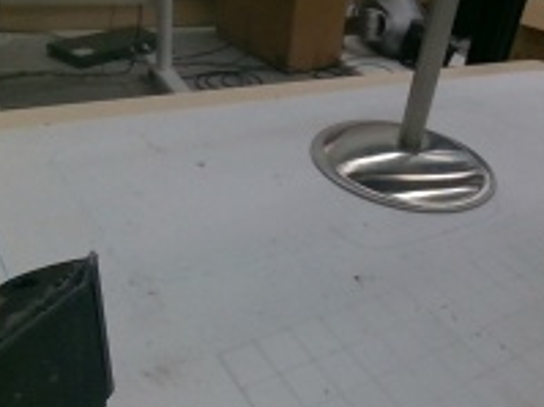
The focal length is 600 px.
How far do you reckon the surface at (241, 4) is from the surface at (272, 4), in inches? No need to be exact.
~8 in
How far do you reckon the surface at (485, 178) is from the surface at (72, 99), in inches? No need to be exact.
~69 in
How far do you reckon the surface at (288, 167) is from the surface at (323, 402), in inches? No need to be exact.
~9 in
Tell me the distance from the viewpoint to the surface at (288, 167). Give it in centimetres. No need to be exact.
~45 cm
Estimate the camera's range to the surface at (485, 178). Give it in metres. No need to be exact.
~0.46 m
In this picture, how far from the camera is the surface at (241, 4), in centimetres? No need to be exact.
~248 cm
